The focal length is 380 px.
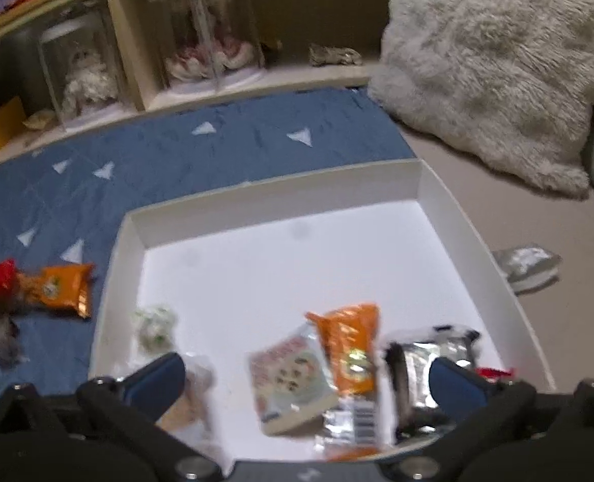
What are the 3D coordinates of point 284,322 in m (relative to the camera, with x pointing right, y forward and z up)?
(-0.011, 0.320, -0.070)

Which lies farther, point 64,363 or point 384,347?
point 64,363

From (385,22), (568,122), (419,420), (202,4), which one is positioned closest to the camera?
(419,420)

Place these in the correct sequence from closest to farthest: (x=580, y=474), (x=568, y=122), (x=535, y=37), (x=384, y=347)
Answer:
1. (x=580, y=474)
2. (x=384, y=347)
3. (x=535, y=37)
4. (x=568, y=122)

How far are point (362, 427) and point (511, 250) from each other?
26.3 centimetres

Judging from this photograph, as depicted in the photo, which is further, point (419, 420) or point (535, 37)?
point (535, 37)

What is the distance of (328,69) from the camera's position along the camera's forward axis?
0.681 metres

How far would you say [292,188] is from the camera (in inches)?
15.53

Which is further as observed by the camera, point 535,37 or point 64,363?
point 535,37

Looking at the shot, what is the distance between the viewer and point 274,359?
0.270 metres

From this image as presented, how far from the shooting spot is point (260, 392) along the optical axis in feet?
0.857

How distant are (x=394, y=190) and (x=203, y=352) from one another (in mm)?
261

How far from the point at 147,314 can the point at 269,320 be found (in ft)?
0.363

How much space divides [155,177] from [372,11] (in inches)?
25.20

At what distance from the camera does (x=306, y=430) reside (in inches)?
9.69

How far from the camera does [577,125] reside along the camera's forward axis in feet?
1.237

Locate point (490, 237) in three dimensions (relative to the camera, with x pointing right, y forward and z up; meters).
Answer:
(0.217, 0.389, 0.008)

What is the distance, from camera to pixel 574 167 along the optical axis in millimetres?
414

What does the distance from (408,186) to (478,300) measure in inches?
6.16

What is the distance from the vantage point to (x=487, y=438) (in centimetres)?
6.1

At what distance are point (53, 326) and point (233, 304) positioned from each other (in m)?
0.210

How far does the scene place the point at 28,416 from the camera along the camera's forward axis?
64mm

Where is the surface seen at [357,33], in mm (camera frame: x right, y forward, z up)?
(137, 793, 494)
